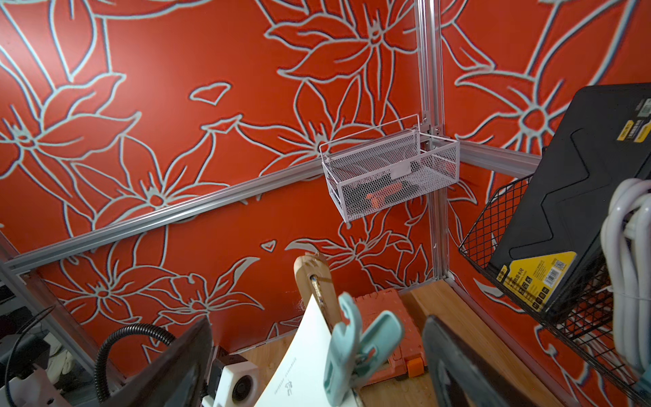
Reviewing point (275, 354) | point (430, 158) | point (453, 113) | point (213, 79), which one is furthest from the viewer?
point (275, 354)

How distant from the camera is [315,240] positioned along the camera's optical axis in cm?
64.0

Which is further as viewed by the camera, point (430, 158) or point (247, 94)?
point (247, 94)

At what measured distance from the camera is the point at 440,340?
0.268 ft

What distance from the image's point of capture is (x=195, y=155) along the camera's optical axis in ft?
1.676

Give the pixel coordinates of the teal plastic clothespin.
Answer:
(352, 345)

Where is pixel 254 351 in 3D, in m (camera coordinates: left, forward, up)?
(0.182, 0.650, -0.409)

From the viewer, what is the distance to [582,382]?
0.398 m

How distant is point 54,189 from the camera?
19.20 inches

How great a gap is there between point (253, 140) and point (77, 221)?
0.434m

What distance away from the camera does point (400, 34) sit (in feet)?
1.646

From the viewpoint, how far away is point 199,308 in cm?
64.6

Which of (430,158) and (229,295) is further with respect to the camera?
(229,295)

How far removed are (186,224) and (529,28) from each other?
2.379 ft

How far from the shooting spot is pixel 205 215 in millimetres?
560

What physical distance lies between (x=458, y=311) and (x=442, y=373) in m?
0.645

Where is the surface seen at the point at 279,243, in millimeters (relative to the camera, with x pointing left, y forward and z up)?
(107, 623, -115)

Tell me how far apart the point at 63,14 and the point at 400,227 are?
0.834m
